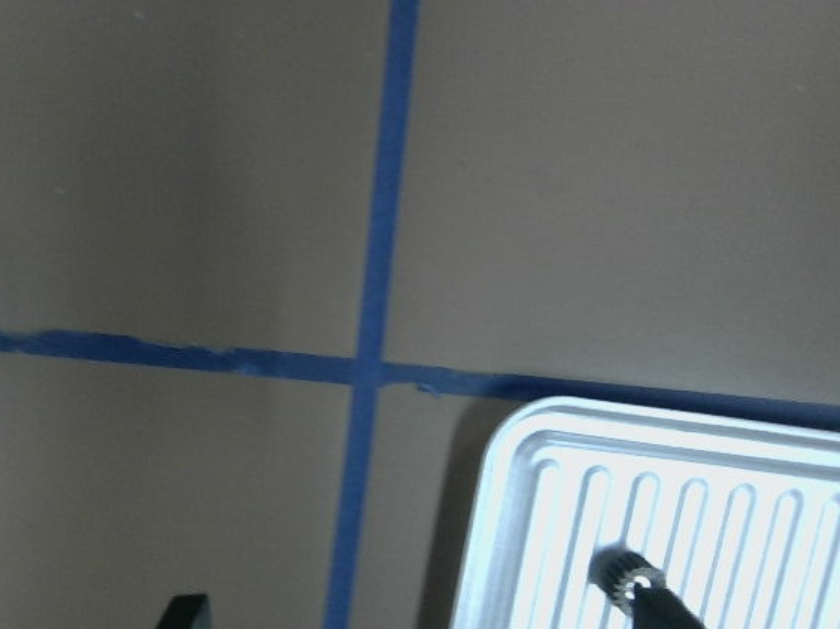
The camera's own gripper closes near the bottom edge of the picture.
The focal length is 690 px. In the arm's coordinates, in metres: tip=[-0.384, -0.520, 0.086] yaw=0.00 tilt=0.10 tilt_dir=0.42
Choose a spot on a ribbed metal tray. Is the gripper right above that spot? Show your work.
Ribbed metal tray: at (728, 503)
Going straight down, the gripper lands at: (374, 494)
Offset right in the image ≈ 0.136 m
Offset up in the image ≈ -0.009 m
Image right, in the arm's axes = (cos(yaw), sin(yaw)) = (cos(0.00), sin(0.00)) = (1.000, 0.000)
Image up, in the arm's axes = (-sin(yaw), cos(yaw)) = (0.000, 1.000)
Move = offset right × image right + offset up × image up = 0.136 × (1.000, 0.000) + (-0.009) × (0.000, 1.000) = (0.136, -0.009) m
New position = tip + move = (-0.384, -0.520) + (0.136, -0.009) = (-0.248, -0.529) m
Distance to move = √(0.136² + (-0.009)²) = 0.136 m
Lined up (within 0.02 m)? 0.136 ≥ 0.02, so no
